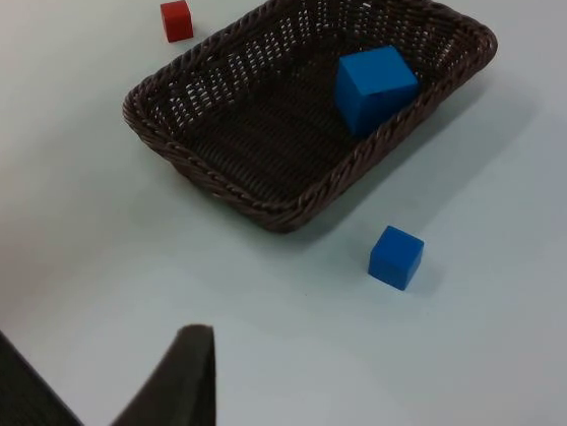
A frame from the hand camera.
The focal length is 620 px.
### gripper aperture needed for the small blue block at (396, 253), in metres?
About 0.033m, judging by the image.

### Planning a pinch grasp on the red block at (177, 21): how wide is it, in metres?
Something like 0.028m.

